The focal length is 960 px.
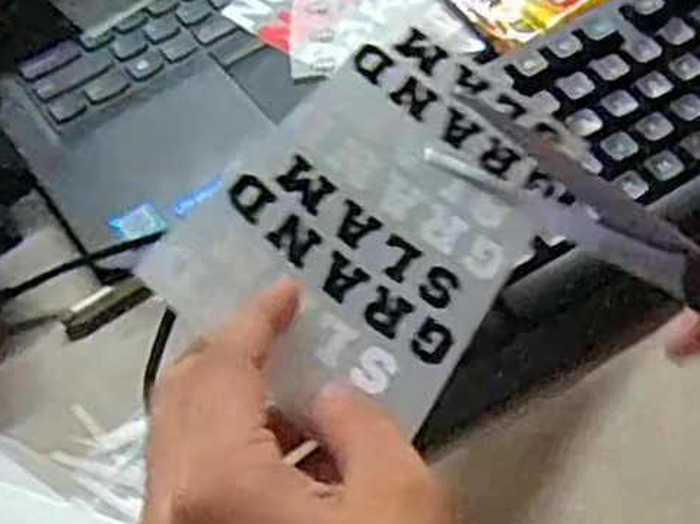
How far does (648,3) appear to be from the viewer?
1.427ft

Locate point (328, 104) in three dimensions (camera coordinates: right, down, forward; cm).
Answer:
(-0.6, -5.5, 33.5)

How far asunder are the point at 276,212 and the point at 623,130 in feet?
0.551

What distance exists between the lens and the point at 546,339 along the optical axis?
0.368 metres

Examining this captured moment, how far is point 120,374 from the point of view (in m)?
0.404

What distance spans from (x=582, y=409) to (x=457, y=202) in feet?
0.313

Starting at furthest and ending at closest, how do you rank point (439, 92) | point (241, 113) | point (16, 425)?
point (241, 113), point (16, 425), point (439, 92)

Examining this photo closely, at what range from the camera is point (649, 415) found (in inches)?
13.83

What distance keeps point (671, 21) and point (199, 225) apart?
0.254 meters

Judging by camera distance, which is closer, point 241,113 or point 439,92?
point 439,92

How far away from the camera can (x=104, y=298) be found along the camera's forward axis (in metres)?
0.416

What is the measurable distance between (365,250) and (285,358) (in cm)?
4.6

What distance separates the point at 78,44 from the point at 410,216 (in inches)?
9.80

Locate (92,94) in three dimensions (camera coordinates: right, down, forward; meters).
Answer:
(-0.122, -0.082, 0.486)

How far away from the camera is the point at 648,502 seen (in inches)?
13.29

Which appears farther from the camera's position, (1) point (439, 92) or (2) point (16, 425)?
(2) point (16, 425)

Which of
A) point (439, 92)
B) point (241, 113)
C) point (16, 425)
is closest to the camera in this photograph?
point (439, 92)

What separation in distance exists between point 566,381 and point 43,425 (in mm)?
205

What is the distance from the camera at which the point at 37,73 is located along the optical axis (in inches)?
19.63

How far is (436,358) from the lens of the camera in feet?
1.035

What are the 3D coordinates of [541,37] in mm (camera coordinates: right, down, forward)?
(92, -108, 446)

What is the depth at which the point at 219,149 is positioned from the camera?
0.458 metres
